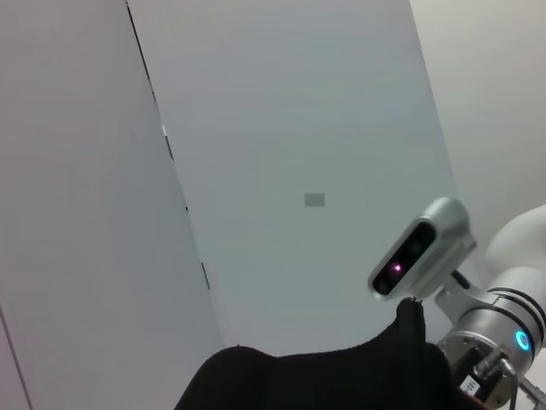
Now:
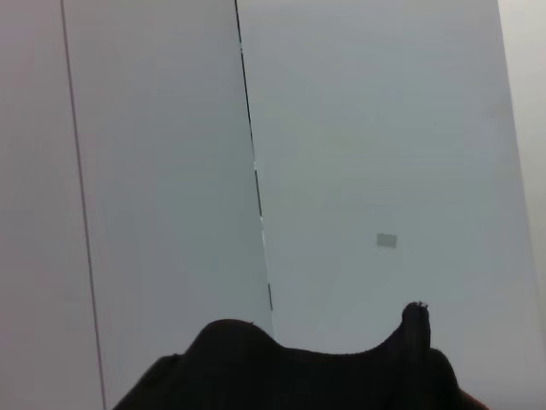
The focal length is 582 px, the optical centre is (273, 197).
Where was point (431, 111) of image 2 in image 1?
[340, 59]
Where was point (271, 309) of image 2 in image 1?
[208, 288]
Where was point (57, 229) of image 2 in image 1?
out of view
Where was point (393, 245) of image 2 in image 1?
[321, 204]
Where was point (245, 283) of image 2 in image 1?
[176, 266]
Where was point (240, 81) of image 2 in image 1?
[134, 51]
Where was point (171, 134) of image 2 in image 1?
[65, 124]
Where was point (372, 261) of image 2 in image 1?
[302, 221]
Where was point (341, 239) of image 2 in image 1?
[268, 205]
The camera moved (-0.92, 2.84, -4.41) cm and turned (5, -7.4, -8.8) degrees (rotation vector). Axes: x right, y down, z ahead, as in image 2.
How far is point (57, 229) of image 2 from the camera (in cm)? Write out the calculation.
Match in image 1: out of view, so can't triangulate
Estimated depth ~ 55.3 cm
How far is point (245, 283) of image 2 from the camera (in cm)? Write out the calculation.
Match in image 1: (176, 266)
Lens distortion: small
With the camera's turn undone = (176, 266) rotated by (-5, 7.4, 8.8) degrees = (238, 307)
Parallax in y = 307 - 283 = 24 px
Pixels from centre = 307 - 197 = 110 px
Depth = (focal length * move down - pixels from centre * move ahead) / parallax = (582 * 2.84 - 110 * (-4.41)) / 24 = (1652.88 - (-485.1)) / 24 = 2137.98 / 24 = 89.1 cm
